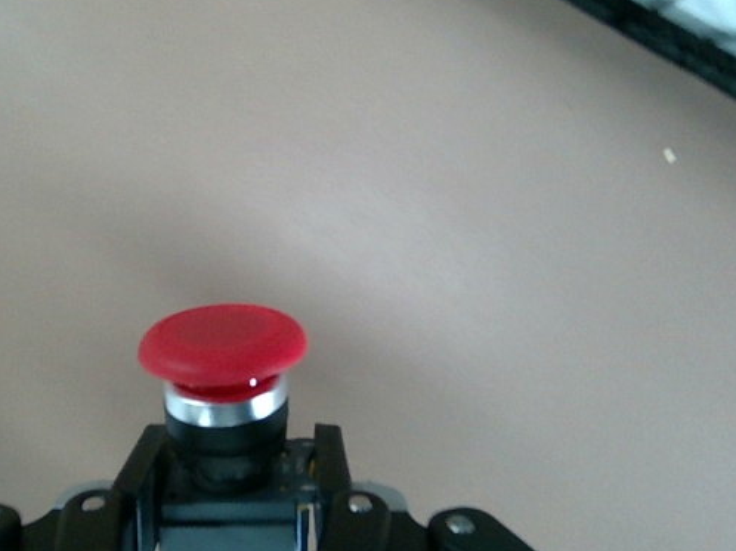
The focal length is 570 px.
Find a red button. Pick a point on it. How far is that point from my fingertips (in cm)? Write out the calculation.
Where the fingertips would meet: pixel (245, 460), depth ≈ 16.4 cm
Red button: pixel (225, 352), depth ≈ 12.7 cm
Forward = object depth - fingertip depth = 12.7 - 16.4 = -3.7 cm
Right of the fingertips ≈ -0.2 cm
Down from the fingertips ≈ -3.8 cm
Distance = sqrt(forward^2 + right^2 + down^2) = sqrt((-3.7)^2 + (-0.2)^2 + (-3.8)^2) = 5.3 cm
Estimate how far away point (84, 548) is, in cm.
10.2
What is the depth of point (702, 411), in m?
0.41
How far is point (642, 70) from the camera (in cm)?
40.7
